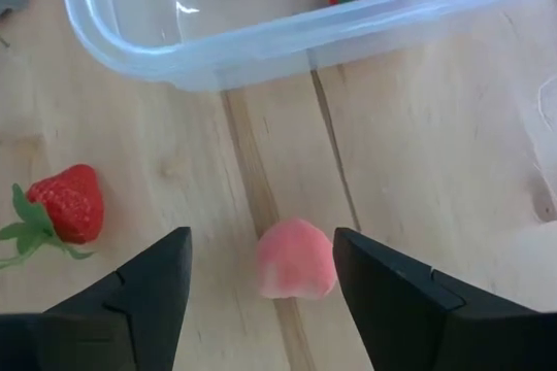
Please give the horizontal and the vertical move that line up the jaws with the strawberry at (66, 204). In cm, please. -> Left 7.9 centimeters and up 0.2 centimeters
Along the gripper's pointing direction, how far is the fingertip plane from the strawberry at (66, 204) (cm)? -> Around 2.6 centimeters
